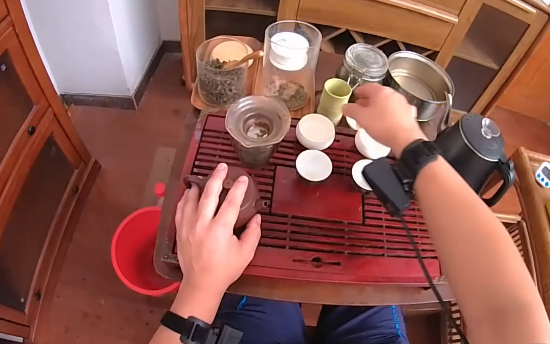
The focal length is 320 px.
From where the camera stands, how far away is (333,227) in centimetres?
45.6

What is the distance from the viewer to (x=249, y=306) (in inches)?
21.58

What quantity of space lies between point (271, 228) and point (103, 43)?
1107 millimetres

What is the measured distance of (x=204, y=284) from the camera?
0.362 metres

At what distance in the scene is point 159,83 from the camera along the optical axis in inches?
56.84

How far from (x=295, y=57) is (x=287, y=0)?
0.457 m

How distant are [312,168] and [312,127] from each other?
0.281 ft

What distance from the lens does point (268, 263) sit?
0.428 m

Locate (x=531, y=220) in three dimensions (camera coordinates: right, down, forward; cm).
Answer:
(60.8, 12.0, 57.4)

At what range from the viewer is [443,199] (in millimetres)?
297

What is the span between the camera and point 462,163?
0.489 metres

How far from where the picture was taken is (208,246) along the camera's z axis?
362mm

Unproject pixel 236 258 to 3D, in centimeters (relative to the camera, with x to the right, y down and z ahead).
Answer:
(-4.8, 10.5, 38.2)

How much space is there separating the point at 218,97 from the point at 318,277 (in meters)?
0.364

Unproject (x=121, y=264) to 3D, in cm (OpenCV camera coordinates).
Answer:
(-38.2, 22.4, 69.8)

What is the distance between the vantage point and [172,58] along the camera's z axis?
1553mm

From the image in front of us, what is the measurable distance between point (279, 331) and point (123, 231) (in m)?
0.440
